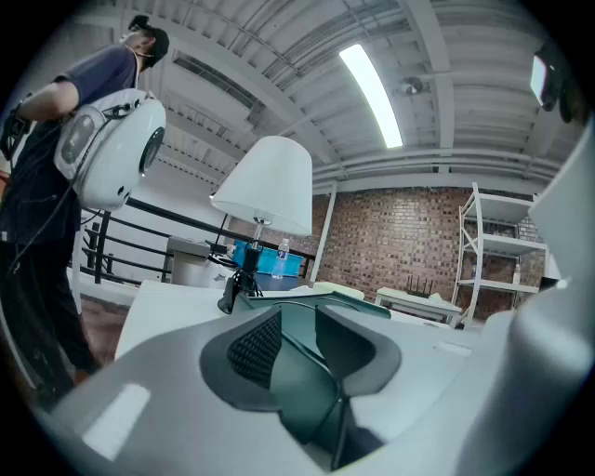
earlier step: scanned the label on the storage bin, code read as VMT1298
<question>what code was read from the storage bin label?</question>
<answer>VMT1298</answer>
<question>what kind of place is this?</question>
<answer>it looks like an indoor workshop or industrial-style room with exposed ceiling beams and pipes.</answer>
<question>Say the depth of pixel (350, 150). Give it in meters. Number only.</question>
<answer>2.26</answer>
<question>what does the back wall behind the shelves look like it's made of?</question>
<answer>brick</answer>
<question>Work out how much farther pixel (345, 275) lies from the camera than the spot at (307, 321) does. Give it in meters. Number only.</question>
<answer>2.03</answer>
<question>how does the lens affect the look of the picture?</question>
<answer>it's a wide fisheye view with curved lines and dark corners.</answer>
